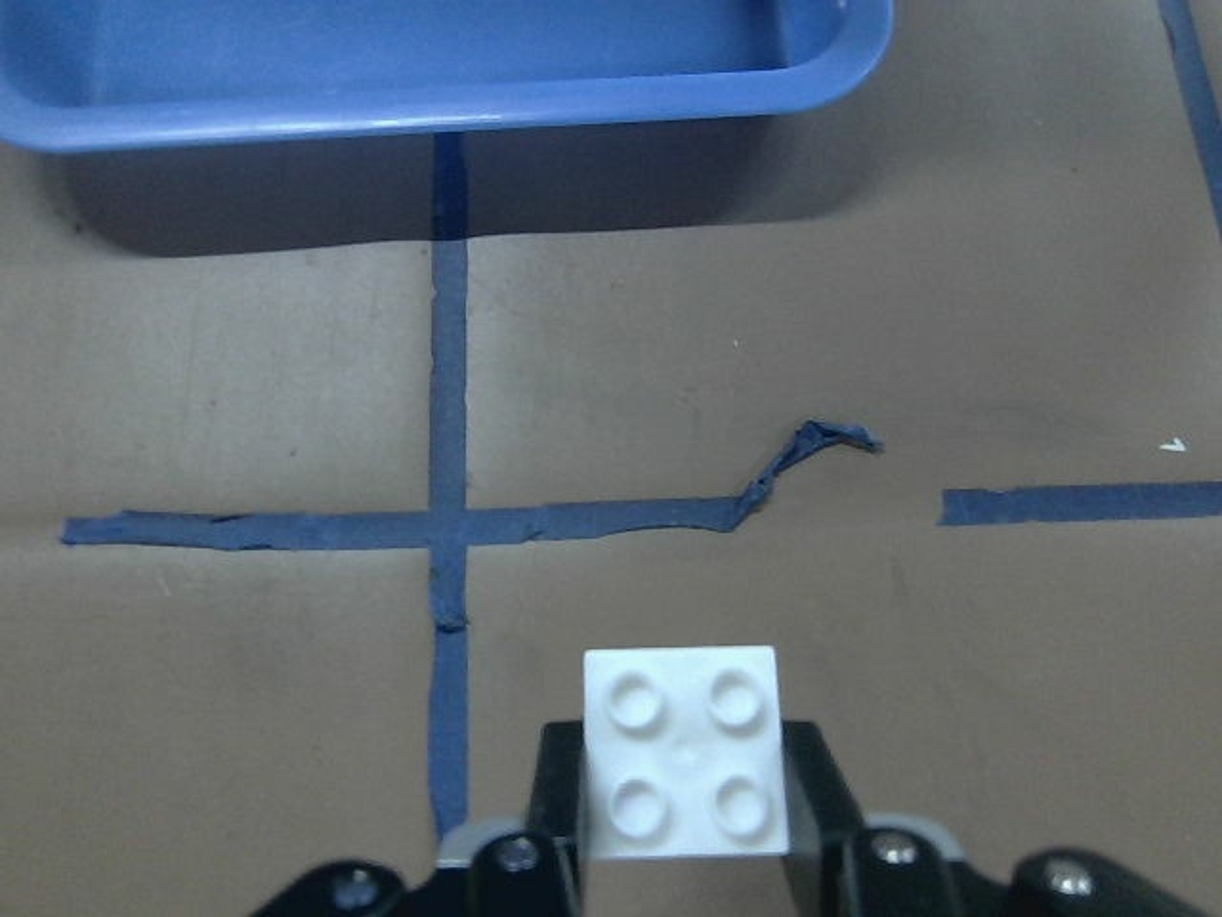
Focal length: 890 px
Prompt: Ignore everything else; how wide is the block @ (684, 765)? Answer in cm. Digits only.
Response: 3.2

